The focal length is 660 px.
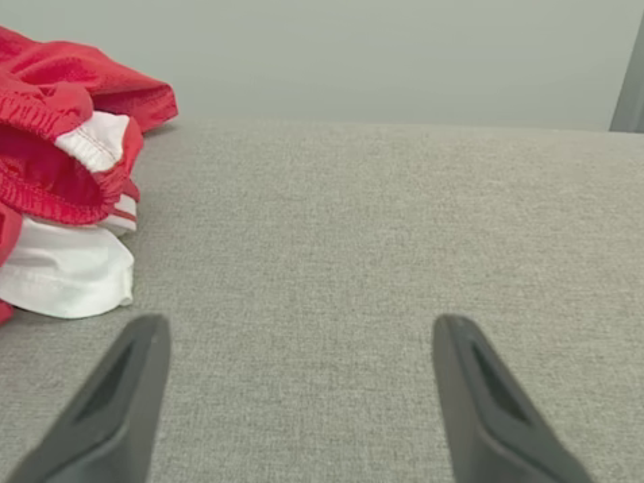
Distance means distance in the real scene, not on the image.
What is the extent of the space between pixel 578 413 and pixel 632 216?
0.525 feet

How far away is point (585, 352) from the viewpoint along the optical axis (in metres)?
0.274

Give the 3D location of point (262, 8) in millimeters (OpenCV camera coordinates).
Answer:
(-66, -250, 734)

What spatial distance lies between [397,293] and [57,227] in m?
0.154

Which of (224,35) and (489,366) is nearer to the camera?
(489,366)

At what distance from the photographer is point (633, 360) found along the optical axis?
10.66 inches

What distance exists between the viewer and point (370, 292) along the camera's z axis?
0.994 feet

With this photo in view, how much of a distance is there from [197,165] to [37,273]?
0.160 meters

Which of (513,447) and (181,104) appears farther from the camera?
(181,104)

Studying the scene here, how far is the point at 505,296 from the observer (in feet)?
0.992

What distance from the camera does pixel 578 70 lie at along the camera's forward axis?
76.9cm

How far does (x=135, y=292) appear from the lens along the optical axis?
0.300m

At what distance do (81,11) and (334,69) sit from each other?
0.940 ft

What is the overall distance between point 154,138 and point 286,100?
13.59 inches

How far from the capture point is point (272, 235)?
342 millimetres

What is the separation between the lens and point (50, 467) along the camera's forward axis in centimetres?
7.2

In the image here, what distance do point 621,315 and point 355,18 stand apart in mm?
529

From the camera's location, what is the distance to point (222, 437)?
0.764 feet

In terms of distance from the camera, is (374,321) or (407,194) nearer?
(374,321)

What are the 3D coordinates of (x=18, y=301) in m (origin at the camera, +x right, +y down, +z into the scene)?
(-0.130, 0.026, 0.274)

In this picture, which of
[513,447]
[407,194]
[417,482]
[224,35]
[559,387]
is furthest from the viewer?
[224,35]

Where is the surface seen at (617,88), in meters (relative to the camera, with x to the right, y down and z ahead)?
(0.330, -0.171, 0.779)

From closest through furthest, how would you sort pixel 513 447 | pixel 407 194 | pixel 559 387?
pixel 513 447, pixel 559 387, pixel 407 194
